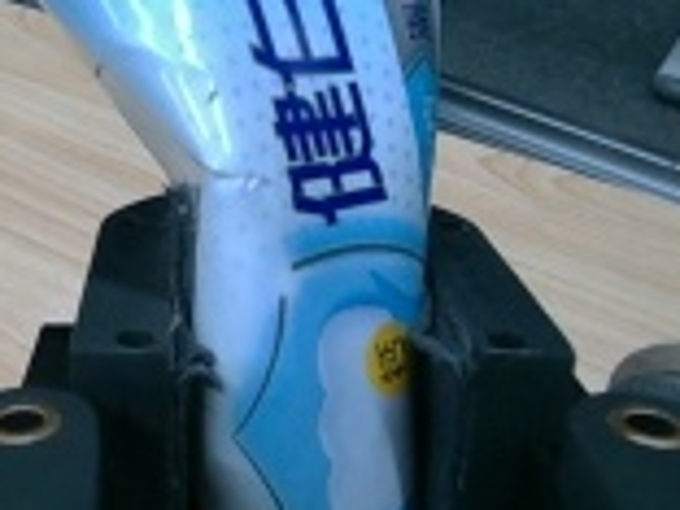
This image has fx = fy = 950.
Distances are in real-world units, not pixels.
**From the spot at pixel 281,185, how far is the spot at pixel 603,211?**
309 millimetres.

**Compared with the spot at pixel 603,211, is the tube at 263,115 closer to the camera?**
Yes.

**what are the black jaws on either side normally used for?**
gripping and holding things

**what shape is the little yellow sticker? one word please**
round

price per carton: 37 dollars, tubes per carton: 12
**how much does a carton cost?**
a carton costs 37 dollars.

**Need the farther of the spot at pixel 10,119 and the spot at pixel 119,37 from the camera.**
The spot at pixel 10,119.

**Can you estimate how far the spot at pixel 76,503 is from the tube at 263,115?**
39 millimetres.

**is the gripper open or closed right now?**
closed on a tube

